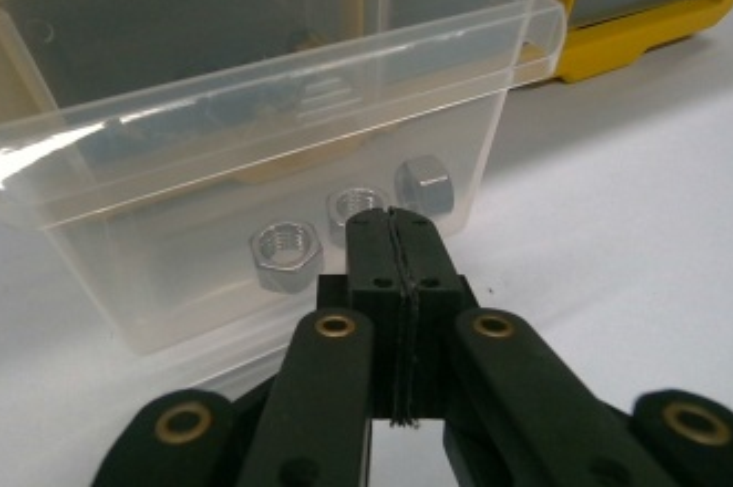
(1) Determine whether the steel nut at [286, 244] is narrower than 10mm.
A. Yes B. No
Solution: B
